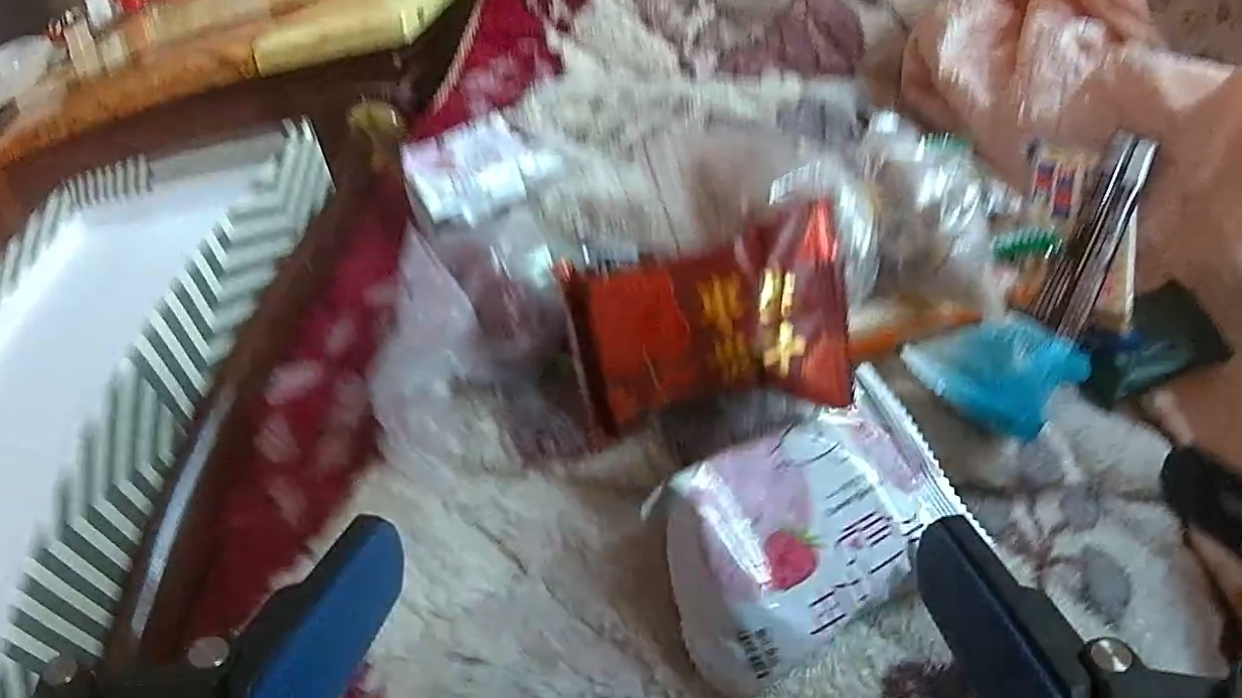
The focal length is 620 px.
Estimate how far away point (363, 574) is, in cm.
8.9
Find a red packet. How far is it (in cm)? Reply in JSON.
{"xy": [742, 314], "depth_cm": 14.4}
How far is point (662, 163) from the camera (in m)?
0.20
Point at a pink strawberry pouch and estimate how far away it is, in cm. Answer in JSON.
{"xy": [792, 531], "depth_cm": 13.9}
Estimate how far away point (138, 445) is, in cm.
13.6
